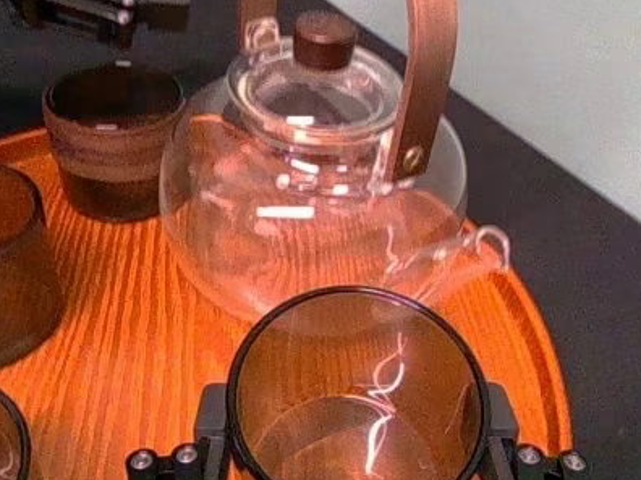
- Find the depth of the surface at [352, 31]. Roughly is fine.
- Looks like 255mm.
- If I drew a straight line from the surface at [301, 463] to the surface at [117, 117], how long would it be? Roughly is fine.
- About 236mm, straight-line.
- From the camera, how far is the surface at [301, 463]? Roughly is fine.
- 198mm.
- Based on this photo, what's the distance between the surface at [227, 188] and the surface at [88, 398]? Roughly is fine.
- I'd say 101mm.
